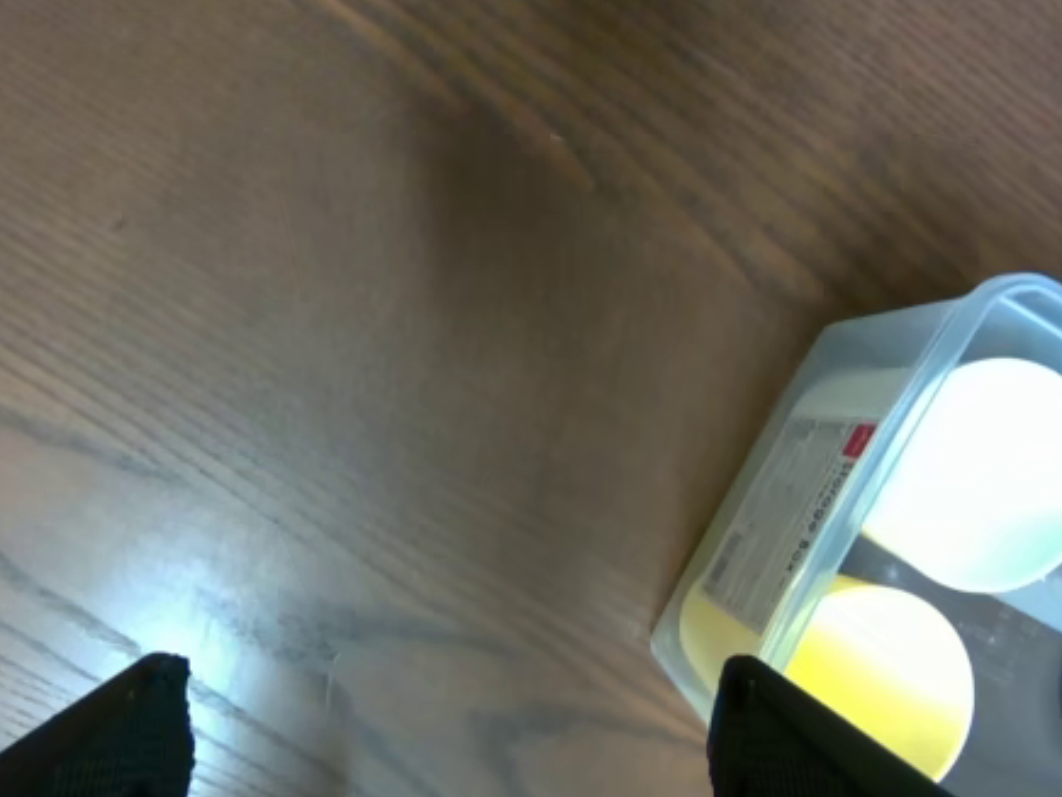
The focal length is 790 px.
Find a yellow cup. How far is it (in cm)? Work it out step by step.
Position in the image: (880, 661)
Endpoints: (815, 614), (971, 718)
Size in pixels = sqrt((971 - 815)^2 + (718 - 614)^2) = 187 px
Actual size ≈ 6.3 cm
Distance from the camera = focal length * actual size / size in pixels = 790 * 6.3 / 187 = 26.6 cm
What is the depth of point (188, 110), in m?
0.297
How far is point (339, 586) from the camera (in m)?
0.318
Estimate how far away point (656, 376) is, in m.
0.325
